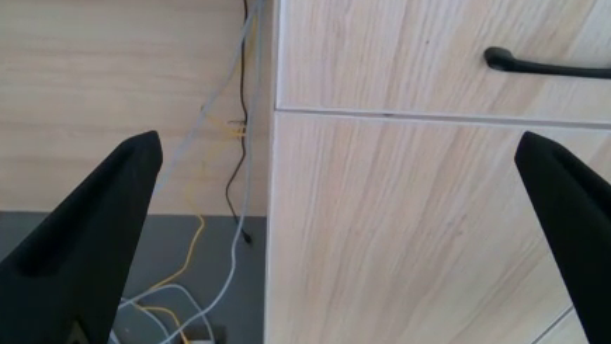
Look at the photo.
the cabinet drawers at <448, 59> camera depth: 0.349 m
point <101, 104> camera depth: 1.012 m
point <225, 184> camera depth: 1.192 m
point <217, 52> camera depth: 0.916 m
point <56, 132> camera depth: 1.072 m
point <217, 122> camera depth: 1.047 m
